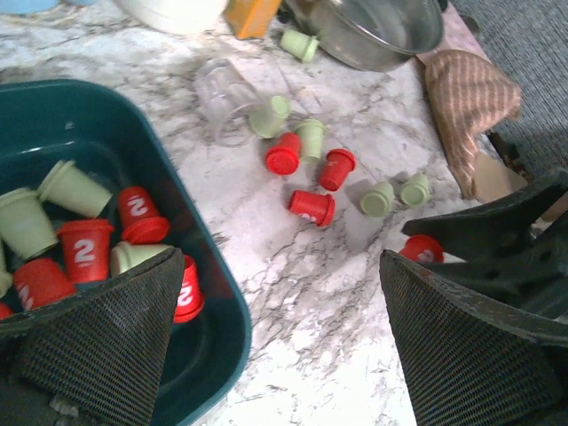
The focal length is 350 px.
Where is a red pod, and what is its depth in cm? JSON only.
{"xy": [145, 226], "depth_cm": 26.2}
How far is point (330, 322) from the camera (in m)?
0.34
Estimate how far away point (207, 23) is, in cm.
39.4
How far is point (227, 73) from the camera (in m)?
0.34
